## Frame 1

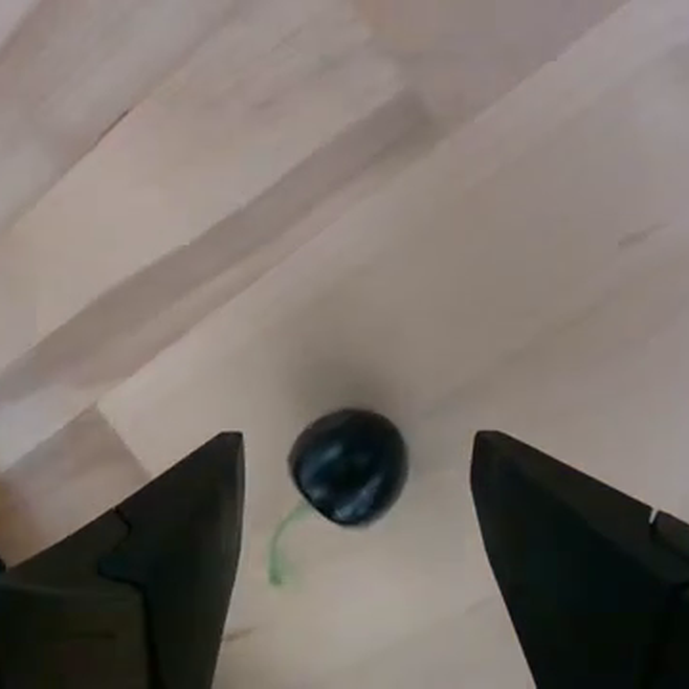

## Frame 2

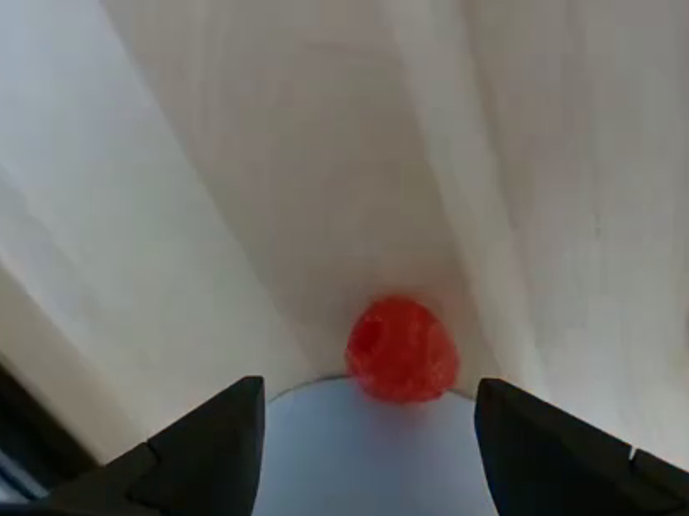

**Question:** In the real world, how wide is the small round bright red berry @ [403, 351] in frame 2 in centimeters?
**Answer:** around 2.6 cm

